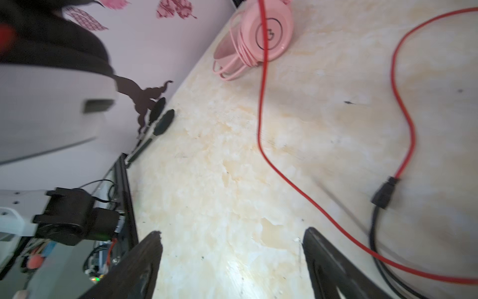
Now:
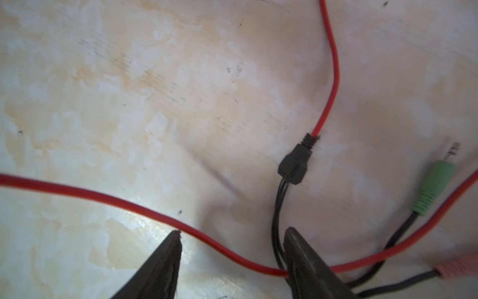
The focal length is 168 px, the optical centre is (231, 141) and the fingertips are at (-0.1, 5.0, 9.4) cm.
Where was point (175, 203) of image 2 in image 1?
[299, 214]
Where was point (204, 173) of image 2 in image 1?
[318, 198]
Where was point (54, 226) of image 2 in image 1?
[237, 217]
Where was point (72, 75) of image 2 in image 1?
[250, 148]
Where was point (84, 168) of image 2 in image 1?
[252, 190]
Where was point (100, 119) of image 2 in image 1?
[261, 167]
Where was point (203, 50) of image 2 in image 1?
[315, 133]
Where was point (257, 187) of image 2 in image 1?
[357, 210]
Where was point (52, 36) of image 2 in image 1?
[243, 133]
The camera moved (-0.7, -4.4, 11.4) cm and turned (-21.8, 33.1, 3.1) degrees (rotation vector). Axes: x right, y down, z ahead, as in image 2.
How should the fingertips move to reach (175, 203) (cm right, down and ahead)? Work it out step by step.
Match in image 1: (299, 214)
Lens distortion: small
With the camera's turn undone = (299, 214) rotated by (21.8, -33.1, -3.1) degrees = (198, 142)
Shift in y = 142 - 203 = -61 px
Pixels from centre = 142 - 141 = 1 px
Depth = (focal length * move down - pixels from centre * move ahead) / shift = (168 * (-4.4) - 1 * 11.4) / (-61) = (-739.2 - 11.4) / (-61) = -750.6 / (-61) = 12.3 cm
Right of the camera ≈ -4.1 cm
Down from the camera ≈ 4.3 cm
From the fingertips = (right, down, depth) - fingertips = (-4.1, 4.3, 12.3) - (-0.1, 5.0, 9.4) = (-4.0, -0.7, 2.9) cm
Would closing now pinch that exact spot? no
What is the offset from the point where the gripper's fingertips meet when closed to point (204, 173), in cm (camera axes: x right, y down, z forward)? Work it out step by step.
Match in image 1: (318, 198)
Lens distortion: small, but non-square pixels can throw off triangulation
Estimated depth ≈ 11.6 cm
Right of the camera = (x - centre x) * depth / focal length = (204 - 231) * 11.6 / 168 = -1.9 cm
Down from the camera = (y - centre y) * depth / focal length = (173 - 141) * 11.6 / 168 = 2.2 cm
From the fingertips = (right, down, depth) - fingertips = (-1.9, 2.2, 11.6) - (-0.1, 5.0, 9.4) = (-1.8, -2.8, 2.2) cm
Would closing now pinch that exact spot? no
